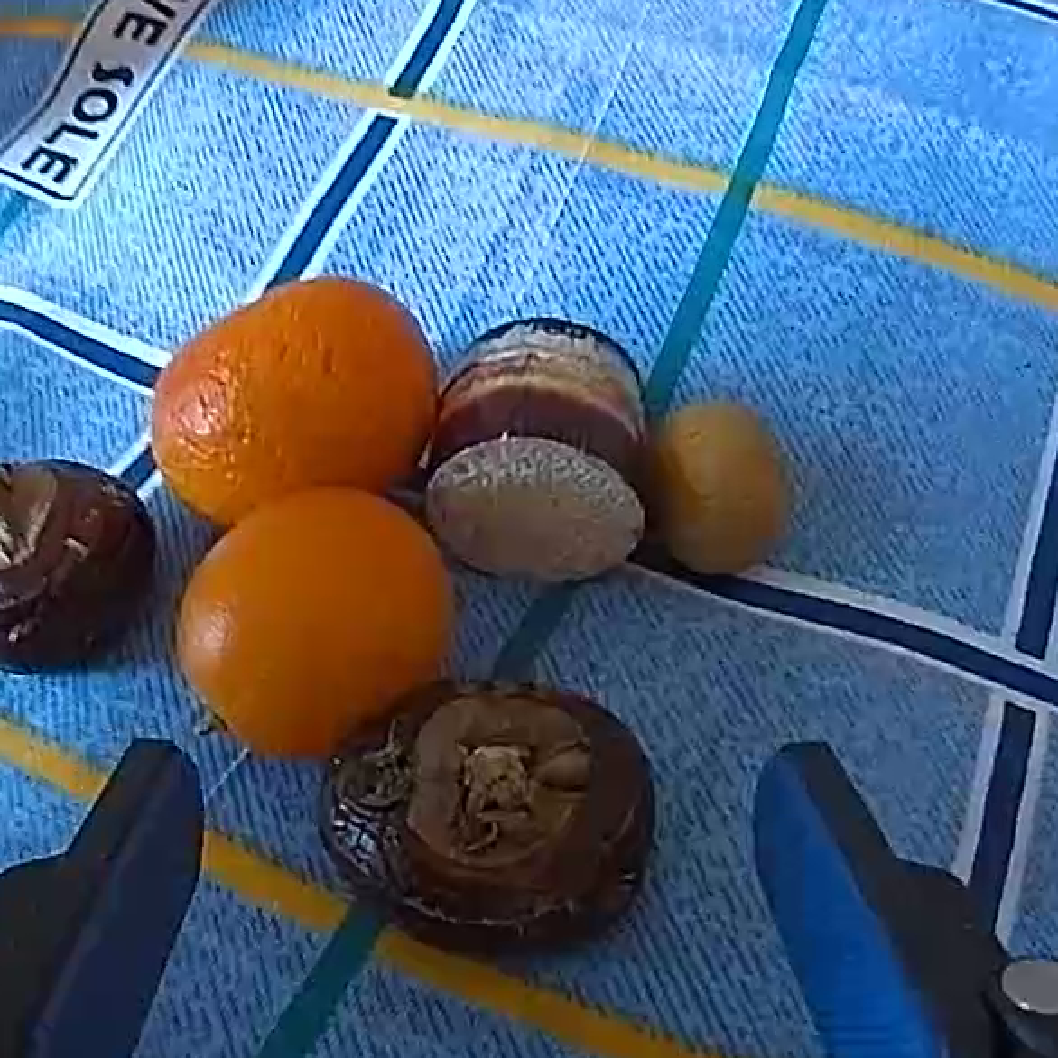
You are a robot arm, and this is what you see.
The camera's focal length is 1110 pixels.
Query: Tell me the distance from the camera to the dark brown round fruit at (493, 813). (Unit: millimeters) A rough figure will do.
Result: 128 millimeters.
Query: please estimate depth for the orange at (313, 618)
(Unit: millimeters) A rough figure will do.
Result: The camera is 143 millimeters from the orange at (313, 618).
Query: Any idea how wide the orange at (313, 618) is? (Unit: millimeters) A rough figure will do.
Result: 38 millimeters or so.
